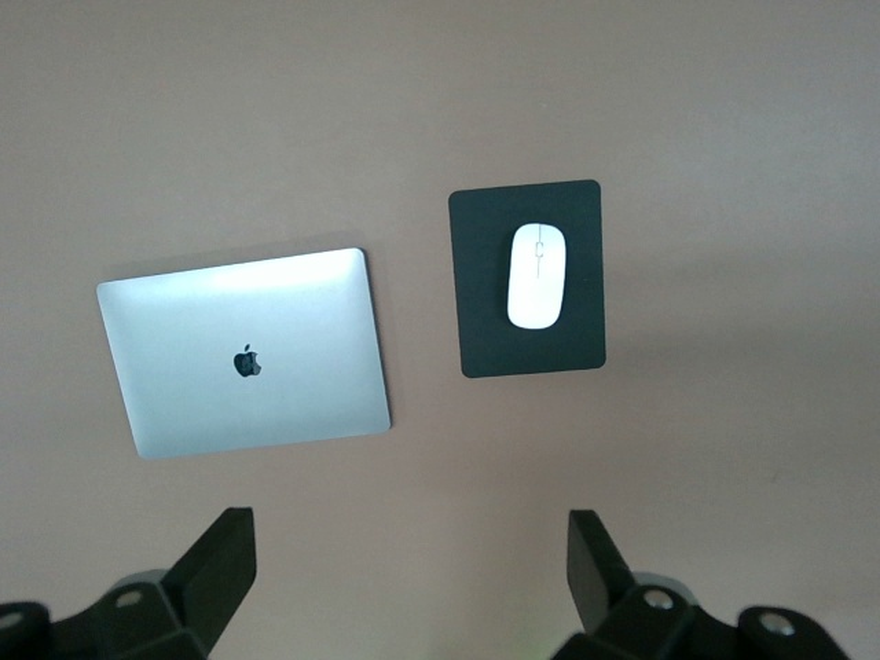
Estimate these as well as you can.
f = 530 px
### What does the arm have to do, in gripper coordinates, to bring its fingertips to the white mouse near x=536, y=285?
right: 10.8 centimeters; up: 8.0 centimeters; forward: 41.2 centimeters

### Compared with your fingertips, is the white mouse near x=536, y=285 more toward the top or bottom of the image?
top

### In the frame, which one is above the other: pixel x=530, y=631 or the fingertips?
the fingertips

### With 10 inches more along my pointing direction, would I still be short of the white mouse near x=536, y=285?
yes

